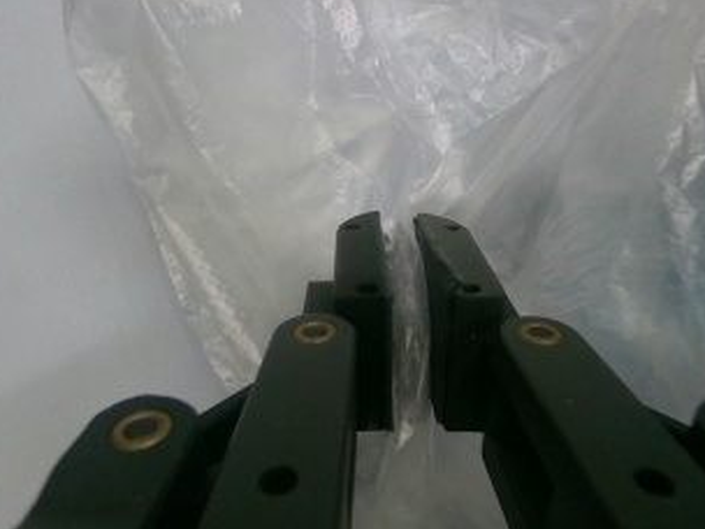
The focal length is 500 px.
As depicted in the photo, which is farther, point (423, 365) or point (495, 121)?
point (495, 121)

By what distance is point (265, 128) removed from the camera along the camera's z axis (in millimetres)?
118

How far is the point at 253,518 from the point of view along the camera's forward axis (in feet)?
0.152

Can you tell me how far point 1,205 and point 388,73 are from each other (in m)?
0.097

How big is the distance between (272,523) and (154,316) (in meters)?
0.072

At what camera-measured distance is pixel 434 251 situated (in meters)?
0.091

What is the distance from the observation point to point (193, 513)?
0.190ft

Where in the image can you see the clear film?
(522, 140)

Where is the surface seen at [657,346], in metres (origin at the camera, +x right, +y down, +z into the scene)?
(0.066, 0.018, 0.107)

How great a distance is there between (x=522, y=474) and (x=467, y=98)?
0.093 m

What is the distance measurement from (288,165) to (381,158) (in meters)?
0.022

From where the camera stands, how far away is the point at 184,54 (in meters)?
0.119

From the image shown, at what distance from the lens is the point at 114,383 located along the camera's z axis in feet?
0.333

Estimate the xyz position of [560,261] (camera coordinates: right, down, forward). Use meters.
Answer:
(0.047, -0.001, 0.113)

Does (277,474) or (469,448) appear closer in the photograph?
(277,474)

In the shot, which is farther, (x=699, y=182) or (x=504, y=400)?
(x=699, y=182)

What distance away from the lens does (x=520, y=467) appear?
0.068m

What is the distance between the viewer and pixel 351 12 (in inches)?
5.24
